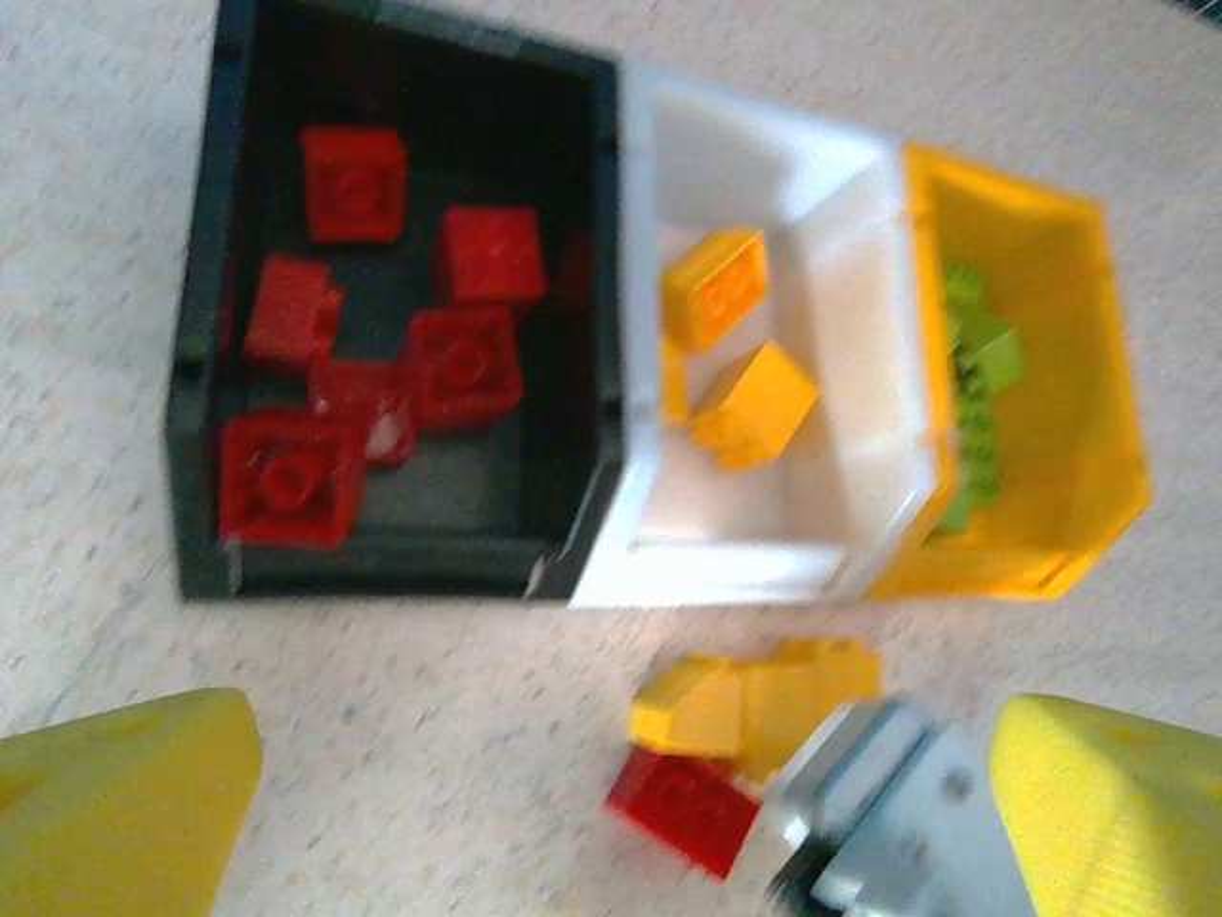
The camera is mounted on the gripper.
Using column numbers that increase to the right, is the column of the red lego located at [354, 163] the smaller number compared with the yellow lego located at [715, 285]?
Answer:
Yes
After a pan to centre the yellow bin located at [1075, 478] that goes twice as far as needed, on which side of centre does the yellow bin located at [1075, 478] end up, right or left?
Answer:
Left
To widen the gap between the red lego located at [354, 163] and the yellow lego located at [715, 285] by nudging only the yellow lego located at [715, 285], which side of the yellow lego located at [715, 285] do you touch, right or left, in the camera's view?
Answer:
Left
